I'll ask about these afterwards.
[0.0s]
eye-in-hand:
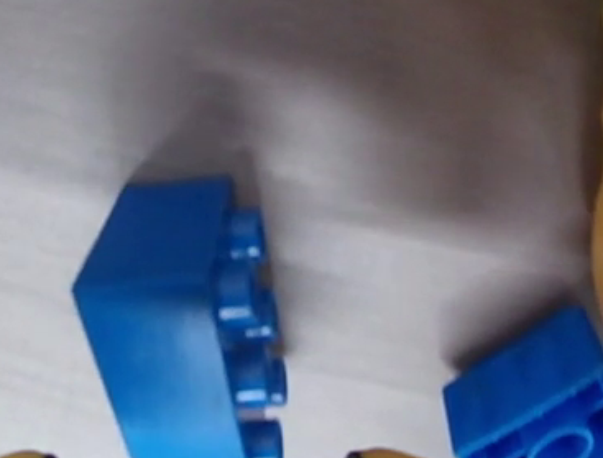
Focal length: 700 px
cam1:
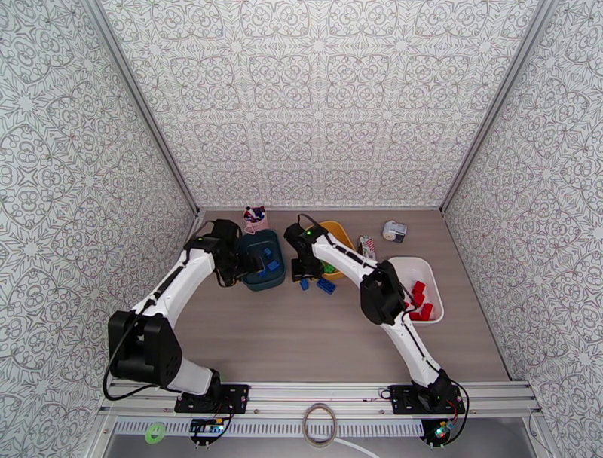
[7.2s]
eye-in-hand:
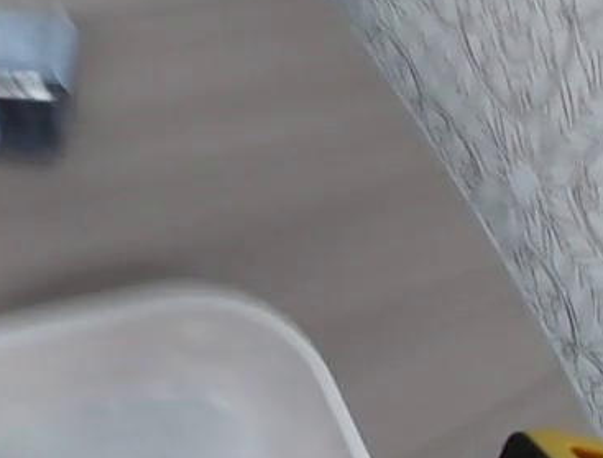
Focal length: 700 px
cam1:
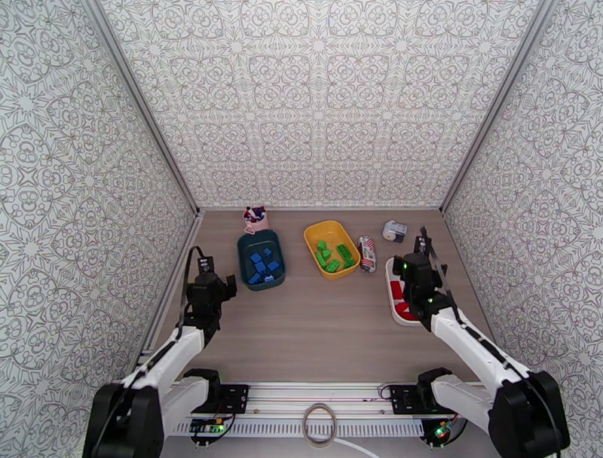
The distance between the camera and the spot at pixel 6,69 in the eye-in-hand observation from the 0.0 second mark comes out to 105 millimetres.
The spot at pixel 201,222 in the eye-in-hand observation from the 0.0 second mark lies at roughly 102 millimetres from the camera.
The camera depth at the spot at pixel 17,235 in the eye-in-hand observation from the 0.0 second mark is 121 millimetres.
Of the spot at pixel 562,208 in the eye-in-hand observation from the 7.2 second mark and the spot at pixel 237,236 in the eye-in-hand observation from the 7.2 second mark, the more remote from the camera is the spot at pixel 562,208 in the eye-in-hand observation from the 7.2 second mark.
